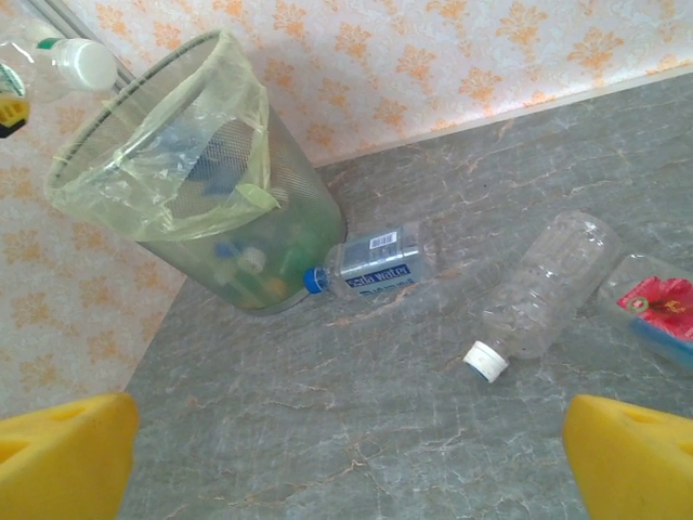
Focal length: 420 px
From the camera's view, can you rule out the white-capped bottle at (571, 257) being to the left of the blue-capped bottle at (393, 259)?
yes
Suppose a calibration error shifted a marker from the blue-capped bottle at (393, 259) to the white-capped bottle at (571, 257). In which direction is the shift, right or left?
right
